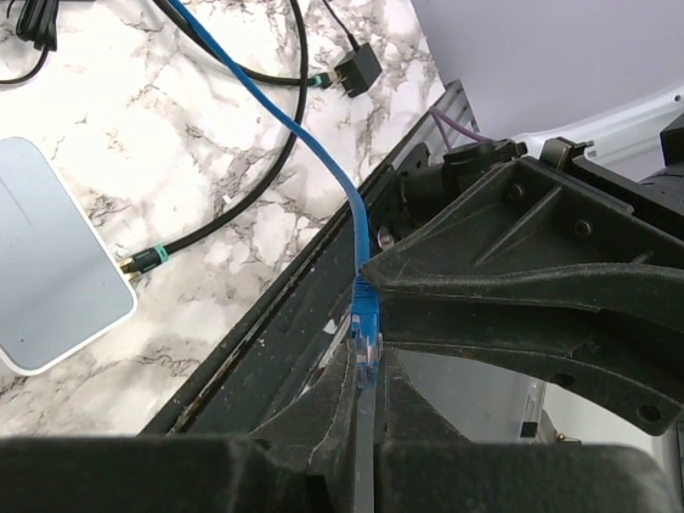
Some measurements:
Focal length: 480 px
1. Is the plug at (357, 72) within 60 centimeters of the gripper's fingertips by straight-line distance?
Yep.
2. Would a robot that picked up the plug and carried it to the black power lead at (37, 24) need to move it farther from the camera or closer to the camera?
Closer.
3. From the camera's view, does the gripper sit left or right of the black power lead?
Right.
